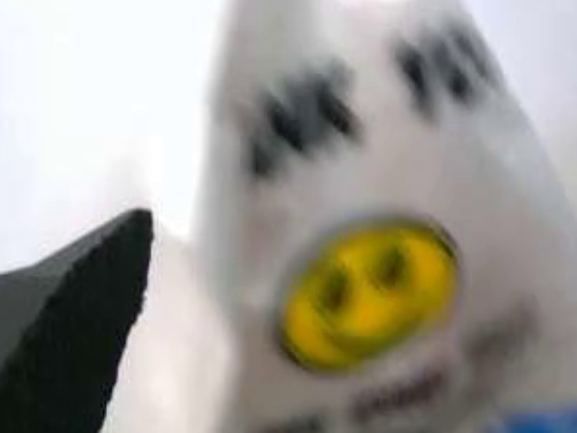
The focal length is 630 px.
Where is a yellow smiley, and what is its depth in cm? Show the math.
Position in the image: (376, 285)
Opposite edges: (282, 336), (450, 244)
Span in the image = √((450 - 282)² + (336 - 244)²) = 192 px
True span ≈ 10.6 cm
Depth = focal length · true span / span in the image = 630 · 10.6 / 192 = 34.8 cm
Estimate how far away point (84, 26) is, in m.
0.277
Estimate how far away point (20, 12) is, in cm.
26.2
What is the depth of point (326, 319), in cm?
36.3
